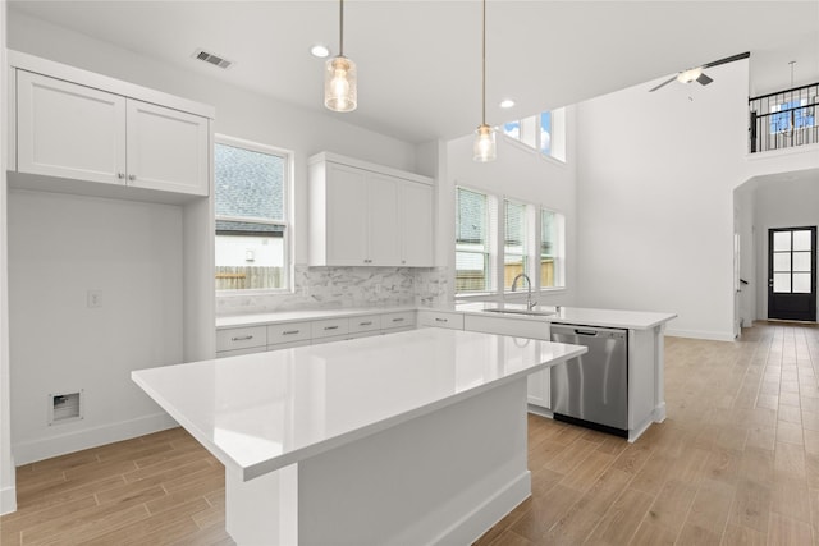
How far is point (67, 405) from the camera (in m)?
2.914
